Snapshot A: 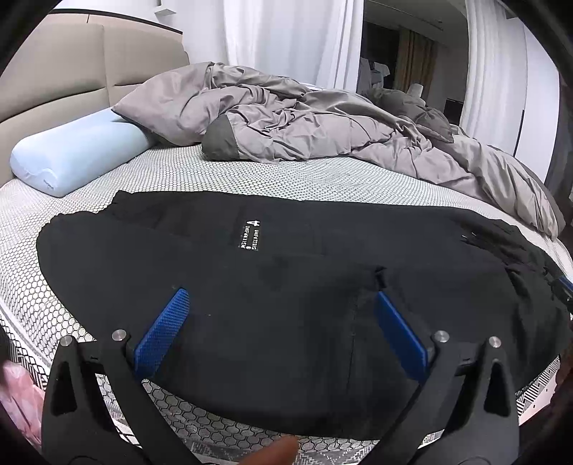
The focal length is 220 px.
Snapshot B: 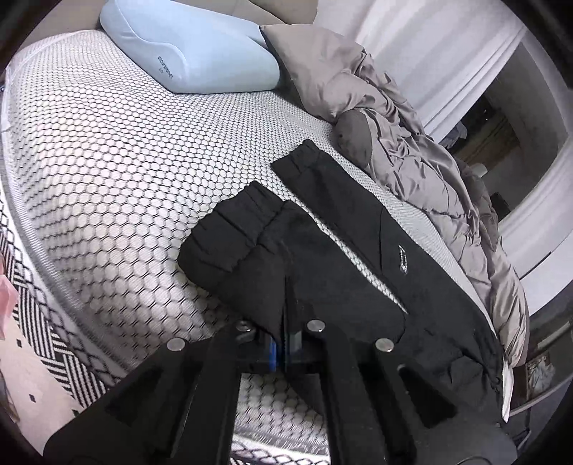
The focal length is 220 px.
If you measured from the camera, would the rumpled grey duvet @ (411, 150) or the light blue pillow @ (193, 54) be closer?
The light blue pillow.

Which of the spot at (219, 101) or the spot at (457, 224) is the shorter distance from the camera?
The spot at (219, 101).

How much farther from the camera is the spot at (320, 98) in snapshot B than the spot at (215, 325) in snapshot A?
39 centimeters.

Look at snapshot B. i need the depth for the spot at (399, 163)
61 centimeters.

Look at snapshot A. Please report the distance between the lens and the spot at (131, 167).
51 centimeters.

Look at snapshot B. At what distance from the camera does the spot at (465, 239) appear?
64 centimeters.

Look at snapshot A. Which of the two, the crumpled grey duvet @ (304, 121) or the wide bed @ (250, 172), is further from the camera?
The crumpled grey duvet.

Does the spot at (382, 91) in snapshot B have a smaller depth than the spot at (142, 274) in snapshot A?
No.

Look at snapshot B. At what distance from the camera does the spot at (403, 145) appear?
65 centimeters.

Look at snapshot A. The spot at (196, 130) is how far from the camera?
63 centimeters.

